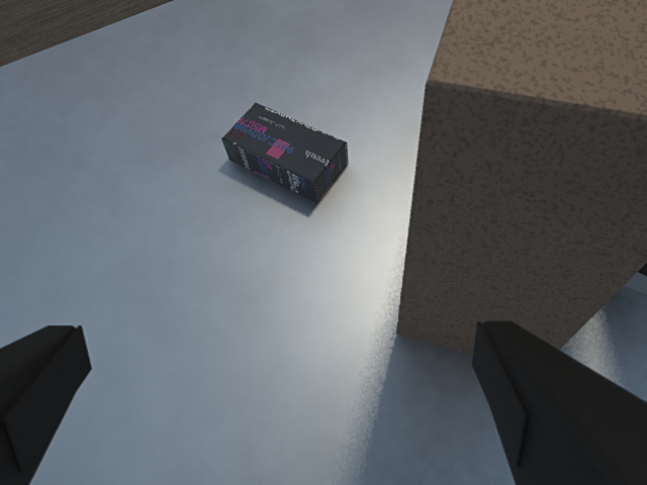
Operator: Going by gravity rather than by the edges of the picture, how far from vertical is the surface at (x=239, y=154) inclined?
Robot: 0°
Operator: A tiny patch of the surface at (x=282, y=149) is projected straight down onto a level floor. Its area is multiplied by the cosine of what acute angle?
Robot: 0°
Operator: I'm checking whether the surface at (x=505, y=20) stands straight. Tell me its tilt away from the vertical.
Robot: 90°
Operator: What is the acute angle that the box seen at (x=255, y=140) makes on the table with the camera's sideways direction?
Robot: 33°
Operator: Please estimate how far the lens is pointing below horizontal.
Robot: 59°
